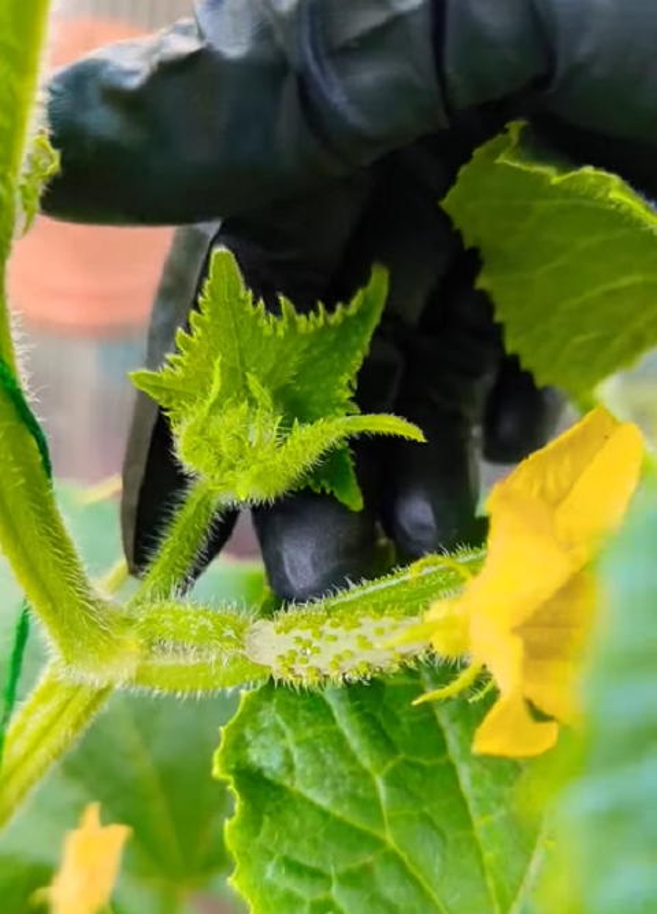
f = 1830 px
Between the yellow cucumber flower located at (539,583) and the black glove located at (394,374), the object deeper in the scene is the black glove.
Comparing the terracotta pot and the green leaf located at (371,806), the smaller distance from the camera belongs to the green leaf.
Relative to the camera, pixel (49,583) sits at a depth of 25.2 cm.
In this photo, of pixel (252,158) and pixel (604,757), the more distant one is pixel (252,158).
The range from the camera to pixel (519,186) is 26.8 cm.
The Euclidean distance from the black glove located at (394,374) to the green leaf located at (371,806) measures 7.1 cm.
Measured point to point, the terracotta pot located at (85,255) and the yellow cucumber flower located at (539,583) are 45.0 cm apart.
